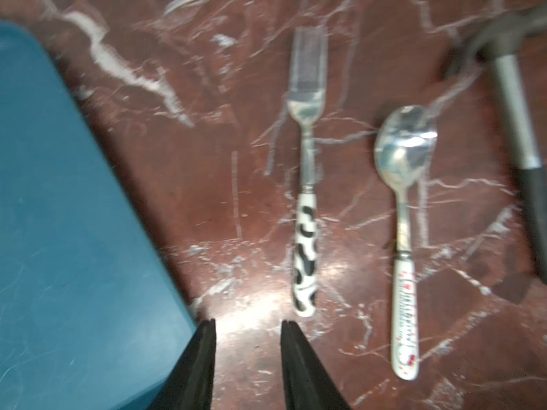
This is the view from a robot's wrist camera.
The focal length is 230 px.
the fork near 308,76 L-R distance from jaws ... 1.6 inches to the right.
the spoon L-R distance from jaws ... 3.9 inches to the right.
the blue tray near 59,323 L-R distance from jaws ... 5.5 inches to the left.
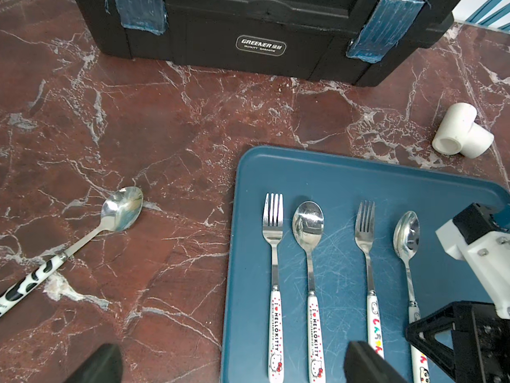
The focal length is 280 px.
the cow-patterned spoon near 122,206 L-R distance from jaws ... 4.3 inches to the left.
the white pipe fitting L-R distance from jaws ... 11.7 inches to the right.
